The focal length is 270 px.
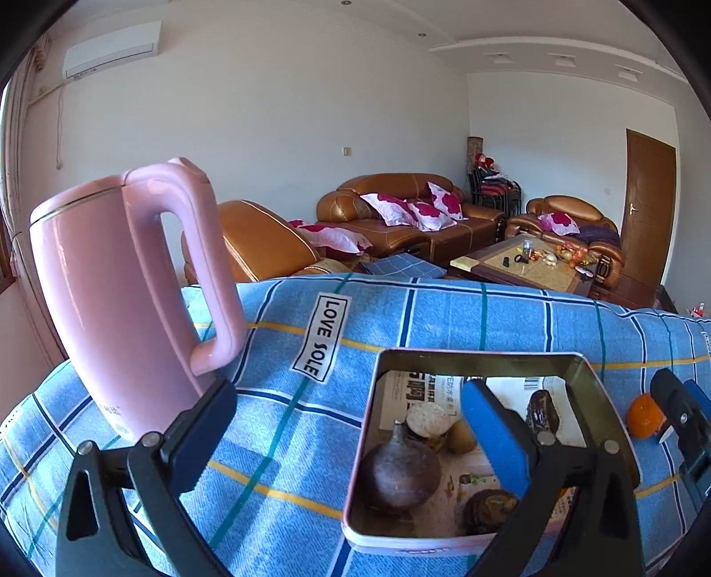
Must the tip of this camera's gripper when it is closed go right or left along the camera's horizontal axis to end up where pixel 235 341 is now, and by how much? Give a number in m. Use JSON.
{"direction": "left", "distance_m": 0.083}

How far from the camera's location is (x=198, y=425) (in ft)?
0.238

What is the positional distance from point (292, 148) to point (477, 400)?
242.4 centimetres

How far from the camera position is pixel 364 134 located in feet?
7.837

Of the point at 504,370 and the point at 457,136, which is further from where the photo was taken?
the point at 457,136

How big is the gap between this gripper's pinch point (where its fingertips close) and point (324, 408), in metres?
0.096

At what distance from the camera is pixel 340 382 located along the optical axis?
23.8 cm

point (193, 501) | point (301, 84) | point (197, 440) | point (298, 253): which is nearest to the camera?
point (197, 440)

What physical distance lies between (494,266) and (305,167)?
69.19 inches

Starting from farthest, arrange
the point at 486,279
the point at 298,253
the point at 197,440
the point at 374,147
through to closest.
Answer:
1. the point at 374,147
2. the point at 486,279
3. the point at 298,253
4. the point at 197,440

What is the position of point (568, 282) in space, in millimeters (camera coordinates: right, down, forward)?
(1222, -117, 1140)

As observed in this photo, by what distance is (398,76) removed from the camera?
2.318 metres

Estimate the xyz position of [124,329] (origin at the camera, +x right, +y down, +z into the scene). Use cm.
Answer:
(-15.8, 1.8, 14.4)

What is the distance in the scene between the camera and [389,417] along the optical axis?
0.659ft

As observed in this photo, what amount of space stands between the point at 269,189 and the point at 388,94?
1.799 meters

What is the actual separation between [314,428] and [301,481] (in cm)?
4.5

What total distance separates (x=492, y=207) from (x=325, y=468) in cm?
391.8

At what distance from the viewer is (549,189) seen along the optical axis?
2.827 metres

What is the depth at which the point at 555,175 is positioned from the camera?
2672 millimetres

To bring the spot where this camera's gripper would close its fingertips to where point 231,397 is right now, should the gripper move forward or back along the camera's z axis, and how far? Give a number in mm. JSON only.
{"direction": "back", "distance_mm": 33}

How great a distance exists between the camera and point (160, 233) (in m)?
0.164

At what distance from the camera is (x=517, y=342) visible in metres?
0.230

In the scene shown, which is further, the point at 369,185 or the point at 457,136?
the point at 457,136

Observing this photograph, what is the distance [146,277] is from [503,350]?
31.0 centimetres

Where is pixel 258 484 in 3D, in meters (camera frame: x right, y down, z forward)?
(-0.062, 0.126, 0.151)

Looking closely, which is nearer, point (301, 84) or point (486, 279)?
point (486, 279)

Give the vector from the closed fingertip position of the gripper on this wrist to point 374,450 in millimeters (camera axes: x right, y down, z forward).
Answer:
(16, 50, 10)
